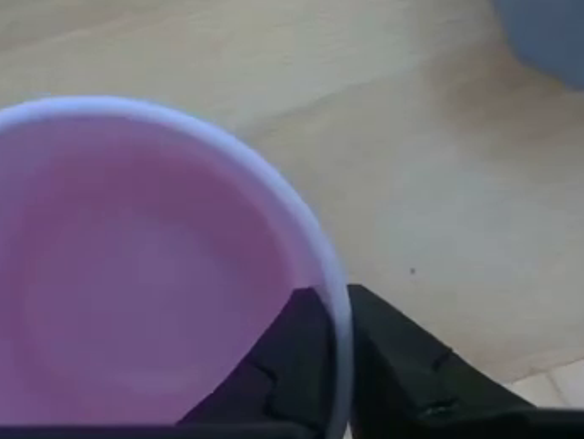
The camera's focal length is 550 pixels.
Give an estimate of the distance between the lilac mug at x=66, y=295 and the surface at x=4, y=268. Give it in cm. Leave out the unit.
1.6
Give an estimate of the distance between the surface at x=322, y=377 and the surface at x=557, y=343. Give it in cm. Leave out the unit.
12.6
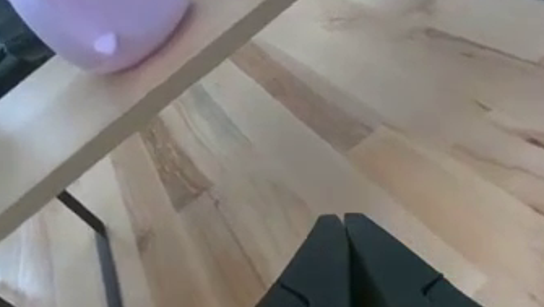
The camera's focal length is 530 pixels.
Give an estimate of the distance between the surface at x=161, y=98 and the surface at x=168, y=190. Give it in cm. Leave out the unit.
22.9
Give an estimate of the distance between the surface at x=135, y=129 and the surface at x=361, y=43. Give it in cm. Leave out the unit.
27.4
